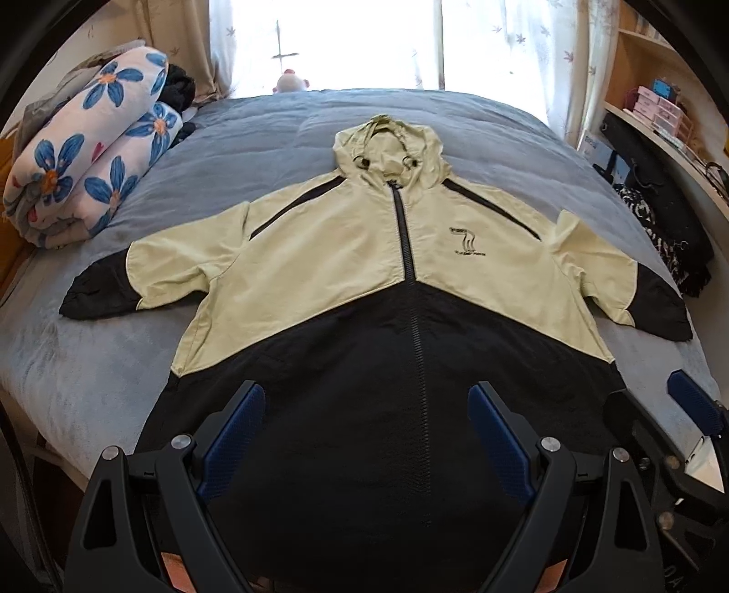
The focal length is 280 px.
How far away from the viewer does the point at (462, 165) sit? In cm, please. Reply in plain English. I'd say 54.1 cm.
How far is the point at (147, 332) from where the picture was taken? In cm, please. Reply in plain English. Around 29.6 cm.
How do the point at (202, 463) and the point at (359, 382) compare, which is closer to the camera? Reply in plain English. The point at (202, 463).
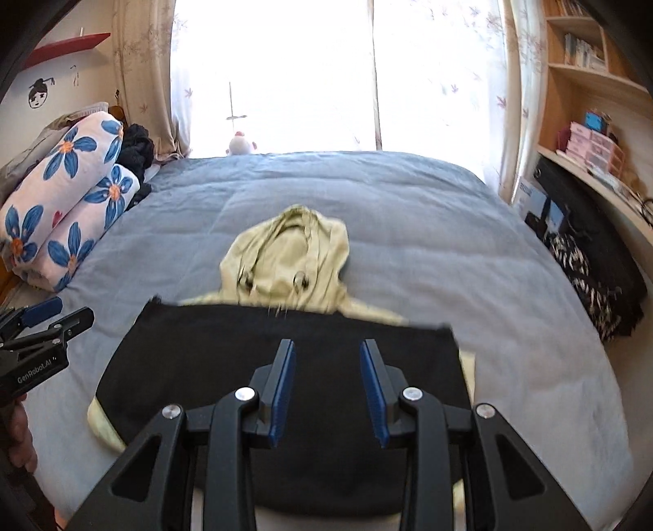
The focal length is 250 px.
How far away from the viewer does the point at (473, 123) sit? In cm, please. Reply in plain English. I'd say 87.2 cm.
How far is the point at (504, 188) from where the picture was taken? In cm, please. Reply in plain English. Around 98.8 cm.
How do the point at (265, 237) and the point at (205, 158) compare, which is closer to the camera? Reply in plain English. The point at (265, 237).
